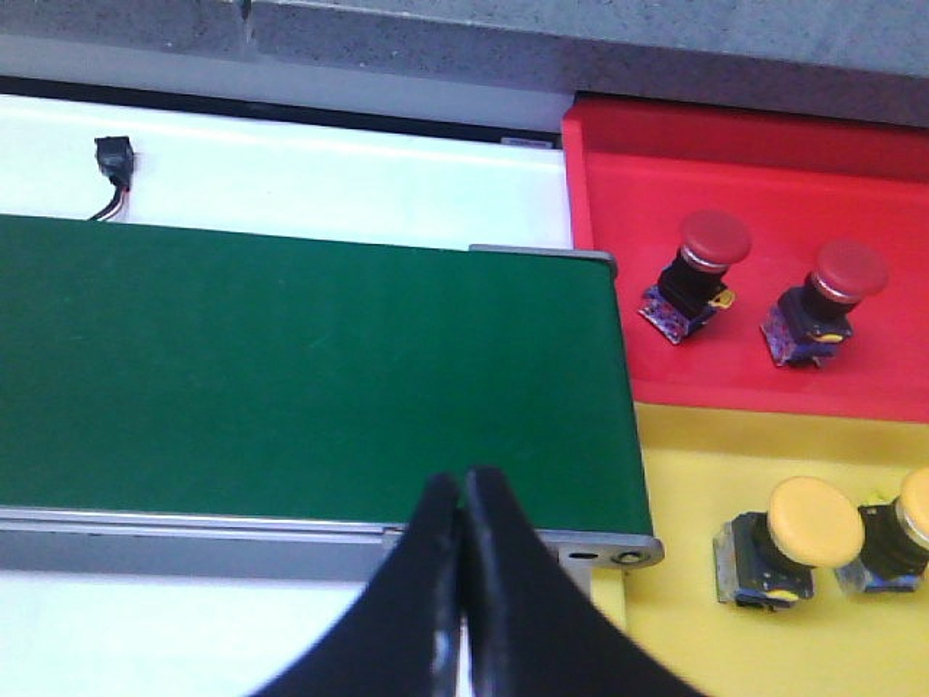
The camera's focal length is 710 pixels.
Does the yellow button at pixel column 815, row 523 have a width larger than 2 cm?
Yes
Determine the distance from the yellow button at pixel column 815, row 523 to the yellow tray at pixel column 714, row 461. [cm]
~9.9 cm
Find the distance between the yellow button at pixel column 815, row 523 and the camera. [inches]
~11.3 in
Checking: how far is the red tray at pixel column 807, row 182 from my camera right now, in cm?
~53.0 cm
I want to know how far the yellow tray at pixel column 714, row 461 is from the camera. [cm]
~38.5 cm
